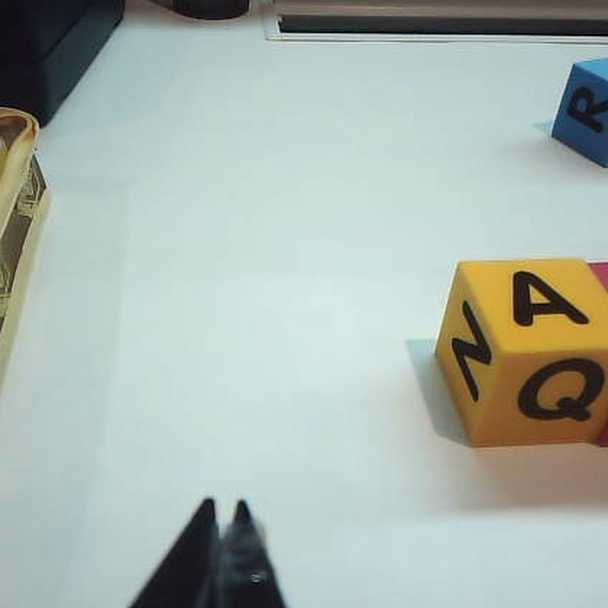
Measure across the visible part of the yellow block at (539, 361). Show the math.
Real size ≈ 6.9 cm
Edges: (536, 259), (543, 442)
Size in pixels = √((543 - 536)² + (442 - 259)²) = 183 px
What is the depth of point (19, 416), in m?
0.252
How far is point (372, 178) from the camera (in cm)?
39.9
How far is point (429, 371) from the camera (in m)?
0.277
